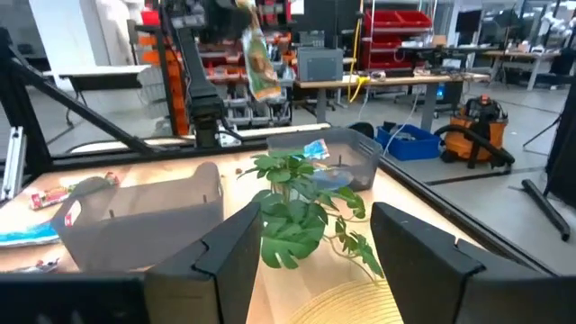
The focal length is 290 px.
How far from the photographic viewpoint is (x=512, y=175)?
7.827ft

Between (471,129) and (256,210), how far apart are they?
280.0cm

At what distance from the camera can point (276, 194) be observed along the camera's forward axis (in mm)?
317

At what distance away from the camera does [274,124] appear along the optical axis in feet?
7.85

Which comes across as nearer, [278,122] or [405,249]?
[405,249]

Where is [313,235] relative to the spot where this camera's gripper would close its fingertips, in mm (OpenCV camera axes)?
(15, 55, 191)

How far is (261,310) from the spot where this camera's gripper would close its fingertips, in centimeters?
24.5

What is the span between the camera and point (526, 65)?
16.173 feet

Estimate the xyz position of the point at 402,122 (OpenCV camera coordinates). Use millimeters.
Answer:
(1288, -471, 3294)

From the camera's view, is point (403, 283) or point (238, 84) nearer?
point (403, 283)

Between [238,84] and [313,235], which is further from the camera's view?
[238,84]

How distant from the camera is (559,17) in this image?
15.379 feet

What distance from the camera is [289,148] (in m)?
0.60

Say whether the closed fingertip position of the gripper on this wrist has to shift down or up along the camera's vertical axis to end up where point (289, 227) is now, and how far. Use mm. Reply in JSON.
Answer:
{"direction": "down", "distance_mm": 44}

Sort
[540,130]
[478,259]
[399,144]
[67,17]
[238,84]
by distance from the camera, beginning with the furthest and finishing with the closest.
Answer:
[67,17] > [540,130] > [399,144] > [238,84] > [478,259]

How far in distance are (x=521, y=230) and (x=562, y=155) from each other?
2.422 feet

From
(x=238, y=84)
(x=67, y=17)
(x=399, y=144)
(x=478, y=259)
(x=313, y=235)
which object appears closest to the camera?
(x=478, y=259)

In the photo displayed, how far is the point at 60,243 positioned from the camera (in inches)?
16.24

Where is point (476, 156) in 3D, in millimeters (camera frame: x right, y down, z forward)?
(1583, -70, 2441)

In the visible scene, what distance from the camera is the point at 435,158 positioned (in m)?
2.71

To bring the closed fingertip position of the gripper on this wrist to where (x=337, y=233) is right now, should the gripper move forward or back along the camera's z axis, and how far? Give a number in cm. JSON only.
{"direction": "forward", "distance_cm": 22.4}

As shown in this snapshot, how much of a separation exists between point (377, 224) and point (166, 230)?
311 mm

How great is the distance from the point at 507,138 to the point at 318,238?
373.1 centimetres

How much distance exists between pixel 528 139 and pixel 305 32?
9.088ft

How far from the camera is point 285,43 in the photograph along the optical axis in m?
2.23

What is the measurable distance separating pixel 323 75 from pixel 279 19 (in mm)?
1833

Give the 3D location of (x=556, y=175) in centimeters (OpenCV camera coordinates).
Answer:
(189.8, 7.5, 204.5)
